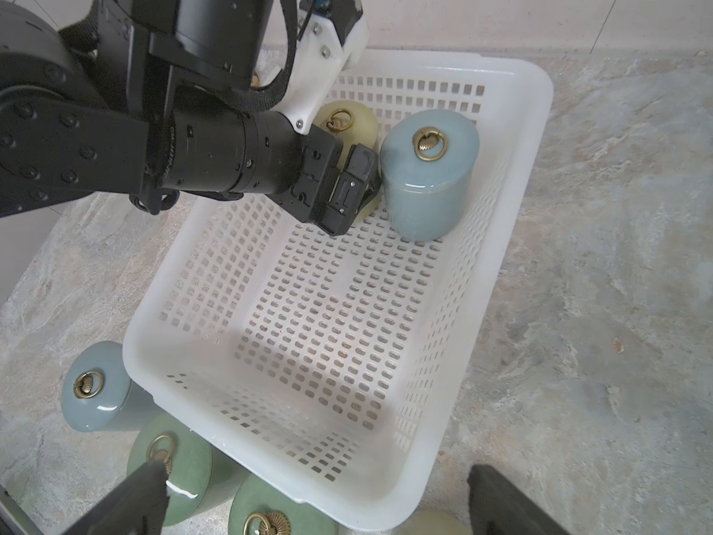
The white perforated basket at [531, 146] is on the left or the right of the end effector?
right
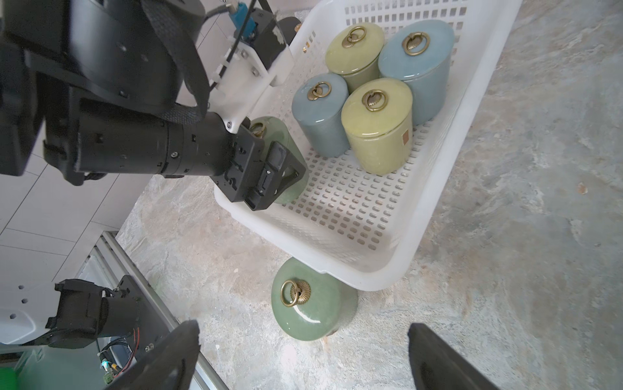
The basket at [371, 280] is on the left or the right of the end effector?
right
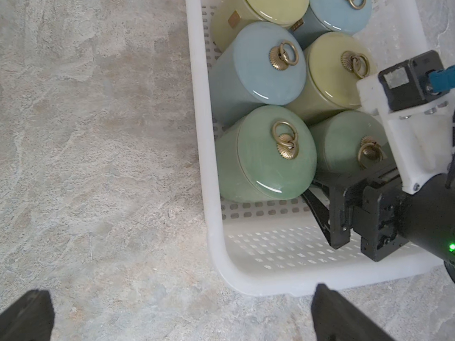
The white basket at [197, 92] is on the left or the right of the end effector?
right
